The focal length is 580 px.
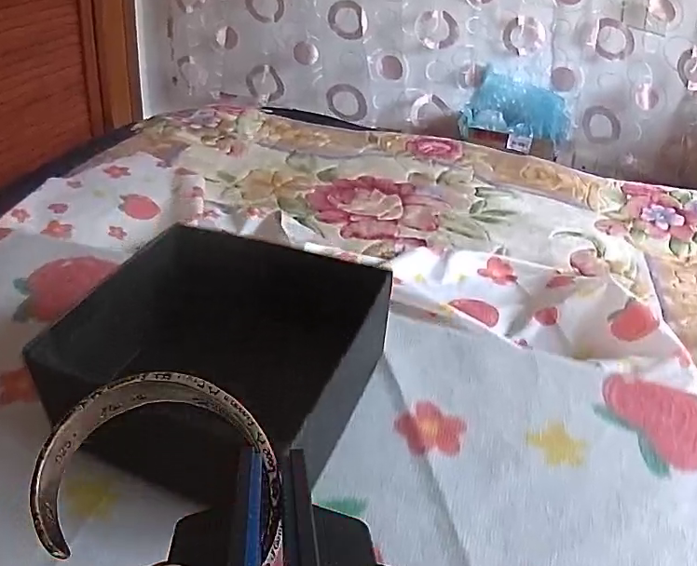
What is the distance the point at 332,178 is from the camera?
1235 mm

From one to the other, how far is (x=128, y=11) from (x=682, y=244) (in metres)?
2.118

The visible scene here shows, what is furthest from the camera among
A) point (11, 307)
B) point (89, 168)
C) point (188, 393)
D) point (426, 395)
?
point (89, 168)

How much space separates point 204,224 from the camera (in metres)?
0.994

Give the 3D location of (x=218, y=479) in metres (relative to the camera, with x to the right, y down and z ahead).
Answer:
(-0.049, 0.076, 0.207)

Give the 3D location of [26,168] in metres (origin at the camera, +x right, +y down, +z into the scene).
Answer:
(-0.695, -0.264, 1.101)

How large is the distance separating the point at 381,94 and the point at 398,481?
6.493ft

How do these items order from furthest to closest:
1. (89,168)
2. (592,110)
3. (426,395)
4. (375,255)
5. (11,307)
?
(592,110), (89,168), (375,255), (11,307), (426,395)

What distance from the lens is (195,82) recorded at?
7.231 ft

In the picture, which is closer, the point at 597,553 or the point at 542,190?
the point at 597,553

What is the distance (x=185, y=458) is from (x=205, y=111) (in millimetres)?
1379

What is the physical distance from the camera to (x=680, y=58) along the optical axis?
64.18 inches

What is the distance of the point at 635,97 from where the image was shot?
1763 millimetres

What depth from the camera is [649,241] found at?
109.6 cm

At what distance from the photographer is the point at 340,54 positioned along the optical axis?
2012 millimetres

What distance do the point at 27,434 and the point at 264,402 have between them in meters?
0.122

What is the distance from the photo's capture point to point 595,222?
1.143 m

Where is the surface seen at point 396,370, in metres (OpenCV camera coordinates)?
(0.026, 0.047, 0.308)

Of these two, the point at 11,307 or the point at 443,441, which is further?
the point at 11,307

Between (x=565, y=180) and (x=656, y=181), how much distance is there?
88.8 centimetres

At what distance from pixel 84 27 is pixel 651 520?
55.32 inches

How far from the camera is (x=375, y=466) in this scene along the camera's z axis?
252 millimetres

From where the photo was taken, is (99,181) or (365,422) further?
(99,181)
